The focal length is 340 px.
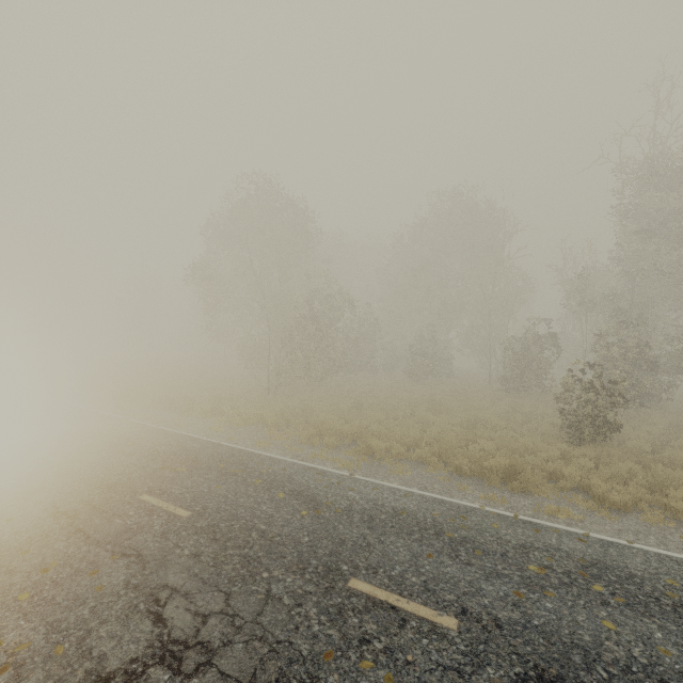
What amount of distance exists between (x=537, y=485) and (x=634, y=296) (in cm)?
1645

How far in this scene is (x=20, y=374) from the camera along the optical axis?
2412 centimetres

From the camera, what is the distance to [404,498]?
772 centimetres

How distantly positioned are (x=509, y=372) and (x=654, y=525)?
15.1 meters

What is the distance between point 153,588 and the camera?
4.77 m

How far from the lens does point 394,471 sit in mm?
9664

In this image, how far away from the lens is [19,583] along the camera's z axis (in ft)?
15.9

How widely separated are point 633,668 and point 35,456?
1282cm

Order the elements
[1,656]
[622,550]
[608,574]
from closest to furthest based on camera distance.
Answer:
[1,656] < [608,574] < [622,550]

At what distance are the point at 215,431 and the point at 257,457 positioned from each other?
12.1 feet

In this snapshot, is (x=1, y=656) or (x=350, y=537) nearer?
(x=1, y=656)

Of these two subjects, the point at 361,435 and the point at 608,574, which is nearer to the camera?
the point at 608,574

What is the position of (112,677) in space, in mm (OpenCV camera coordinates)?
(-2412, 3536, 3598)

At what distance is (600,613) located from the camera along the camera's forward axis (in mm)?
4574

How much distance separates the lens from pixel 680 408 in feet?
63.3

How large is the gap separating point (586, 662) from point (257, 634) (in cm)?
378

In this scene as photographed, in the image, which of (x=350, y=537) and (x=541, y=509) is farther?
(x=541, y=509)

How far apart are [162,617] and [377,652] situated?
8.86 ft

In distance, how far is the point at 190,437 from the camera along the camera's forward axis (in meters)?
11.7

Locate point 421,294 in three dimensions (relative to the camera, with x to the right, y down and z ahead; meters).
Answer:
(6.62, -3.95, 28.44)

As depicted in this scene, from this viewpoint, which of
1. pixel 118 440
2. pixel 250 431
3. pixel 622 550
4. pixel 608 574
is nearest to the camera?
pixel 608 574

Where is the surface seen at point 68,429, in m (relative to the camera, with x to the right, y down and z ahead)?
(-9.41, 3.04, 11.78)
